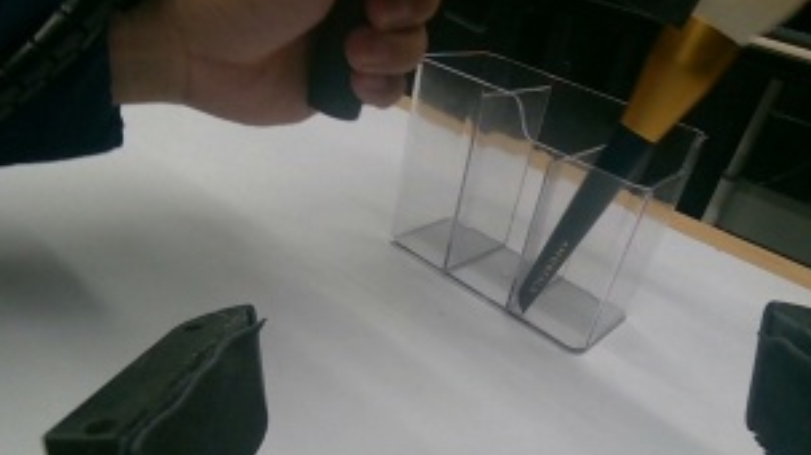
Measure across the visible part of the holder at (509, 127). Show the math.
True span: about 12.8 cm
Edges: (407, 149), (653, 248)
Span in pixels = sqrt((653 - 407)^2 + (248 - 149)^2) = 265 px
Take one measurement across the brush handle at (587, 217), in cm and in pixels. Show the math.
True span: about 7.8 cm
Edges: (542, 291), (638, 136)
Span in pixels = sqrt((638 - 542)^2 + (291 - 136)^2) = 182 px
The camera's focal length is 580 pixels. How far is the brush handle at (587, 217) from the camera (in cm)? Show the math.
Depth = focal length * true span / span in pixels = 580 * 7.8 / 182 = 24.9 cm
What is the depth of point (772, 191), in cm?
154.4
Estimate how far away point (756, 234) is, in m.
1.59
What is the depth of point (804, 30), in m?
1.35
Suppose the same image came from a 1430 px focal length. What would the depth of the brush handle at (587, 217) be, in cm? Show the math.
Depth = focal length * true span / span in pixels = 1430 * 7.8 / 182 = 61.3 cm
